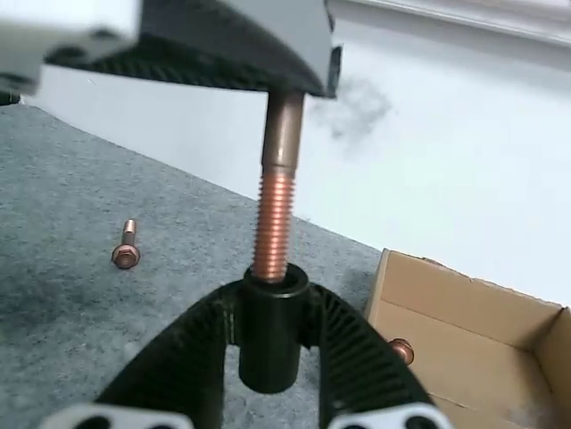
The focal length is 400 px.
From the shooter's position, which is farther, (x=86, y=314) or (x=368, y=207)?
(x=368, y=207)

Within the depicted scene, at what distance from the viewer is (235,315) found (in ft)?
0.366

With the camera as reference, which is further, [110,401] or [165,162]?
[165,162]

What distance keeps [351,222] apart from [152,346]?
393 mm

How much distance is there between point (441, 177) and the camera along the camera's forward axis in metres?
0.416

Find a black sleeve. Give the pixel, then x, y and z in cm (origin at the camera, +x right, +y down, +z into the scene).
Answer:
[268, 358], at (-0.8, 4.0, 11.2)

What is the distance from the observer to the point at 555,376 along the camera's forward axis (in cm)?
30.1

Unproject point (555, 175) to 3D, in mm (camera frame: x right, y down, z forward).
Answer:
(240, -37, 374)

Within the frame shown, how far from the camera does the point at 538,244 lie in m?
0.395

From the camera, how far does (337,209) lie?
1.552 feet

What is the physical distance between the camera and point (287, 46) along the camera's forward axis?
3.12 inches

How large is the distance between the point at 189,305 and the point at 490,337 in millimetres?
253

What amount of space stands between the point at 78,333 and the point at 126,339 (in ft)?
0.093

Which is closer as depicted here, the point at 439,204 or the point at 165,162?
the point at 439,204

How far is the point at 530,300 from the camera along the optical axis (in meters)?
0.328

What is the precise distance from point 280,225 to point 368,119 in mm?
352

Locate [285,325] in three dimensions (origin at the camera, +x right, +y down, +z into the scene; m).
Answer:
(-0.003, 0.030, 0.109)

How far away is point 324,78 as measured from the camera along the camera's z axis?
0.319ft
